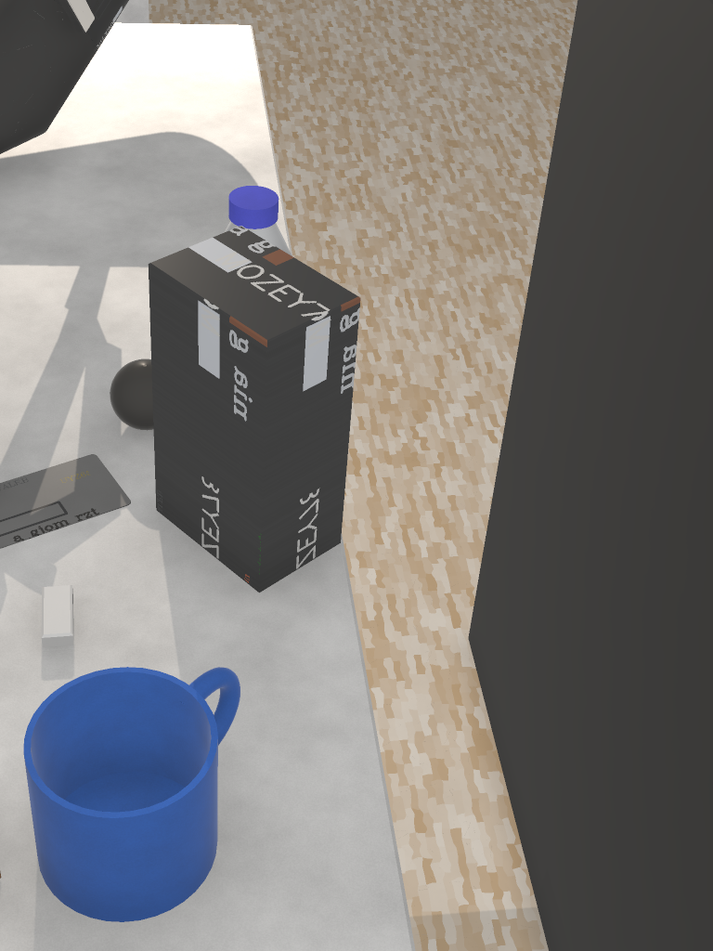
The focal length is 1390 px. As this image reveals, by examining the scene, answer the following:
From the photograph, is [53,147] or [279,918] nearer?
[279,918]

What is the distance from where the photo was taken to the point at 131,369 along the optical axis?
0.868 metres

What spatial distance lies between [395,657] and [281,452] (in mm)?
1325

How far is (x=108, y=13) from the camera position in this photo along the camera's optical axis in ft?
3.741

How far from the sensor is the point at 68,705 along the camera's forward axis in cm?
63.0

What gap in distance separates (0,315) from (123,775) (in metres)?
0.423

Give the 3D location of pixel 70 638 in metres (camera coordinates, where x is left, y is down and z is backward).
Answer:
(0.153, 0.087, -0.740)

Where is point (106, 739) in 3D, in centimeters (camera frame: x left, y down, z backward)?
(11.9, 12.5, -66.0)

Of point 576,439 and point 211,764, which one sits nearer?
point 211,764

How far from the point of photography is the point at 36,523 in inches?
32.13

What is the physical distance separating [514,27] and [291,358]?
3452 millimetres

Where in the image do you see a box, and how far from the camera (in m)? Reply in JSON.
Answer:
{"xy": [252, 402], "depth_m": 0.707}

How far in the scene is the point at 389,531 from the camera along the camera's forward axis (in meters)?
2.234

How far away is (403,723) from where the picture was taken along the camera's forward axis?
6.332 feet

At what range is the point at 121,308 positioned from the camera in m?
0.997

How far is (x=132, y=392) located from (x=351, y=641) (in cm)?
22.1

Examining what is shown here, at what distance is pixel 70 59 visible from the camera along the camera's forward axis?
1.115m

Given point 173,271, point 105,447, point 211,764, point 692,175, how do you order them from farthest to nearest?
1. point 692,175
2. point 105,447
3. point 173,271
4. point 211,764
